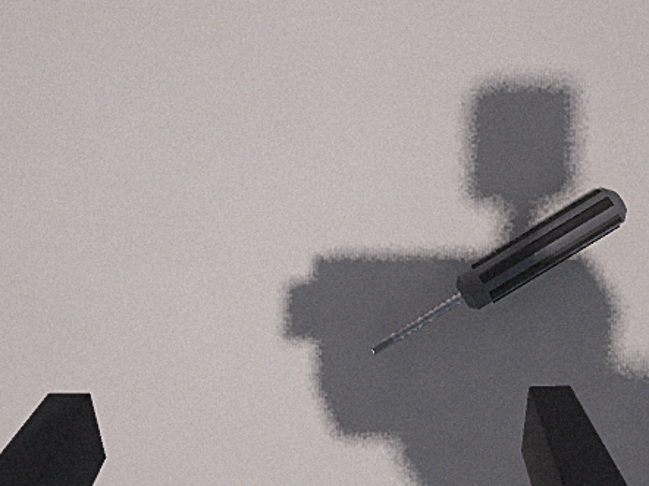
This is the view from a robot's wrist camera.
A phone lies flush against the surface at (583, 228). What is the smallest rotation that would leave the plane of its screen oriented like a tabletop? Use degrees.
7

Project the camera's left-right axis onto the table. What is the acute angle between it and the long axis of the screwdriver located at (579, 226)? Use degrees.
32

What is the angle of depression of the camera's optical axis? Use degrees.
83

